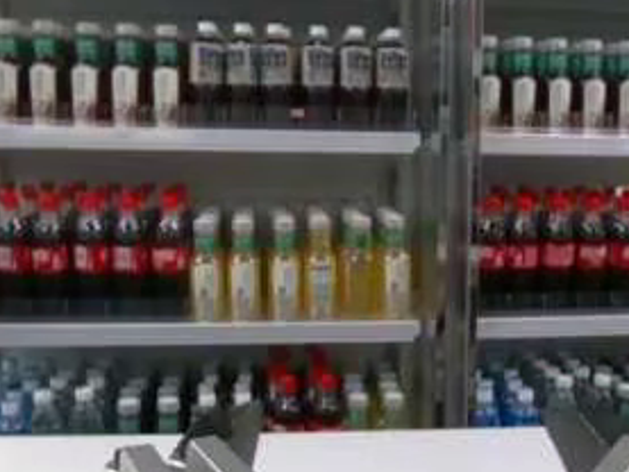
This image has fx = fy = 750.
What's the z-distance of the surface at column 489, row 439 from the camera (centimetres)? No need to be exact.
60 cm

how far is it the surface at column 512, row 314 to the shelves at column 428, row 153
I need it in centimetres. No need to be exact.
35 cm

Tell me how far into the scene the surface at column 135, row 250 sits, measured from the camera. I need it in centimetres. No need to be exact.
139 cm

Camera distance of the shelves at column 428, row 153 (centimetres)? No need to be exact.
138 cm

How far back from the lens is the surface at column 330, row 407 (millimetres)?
1420 mm

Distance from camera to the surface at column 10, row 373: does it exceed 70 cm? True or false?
true

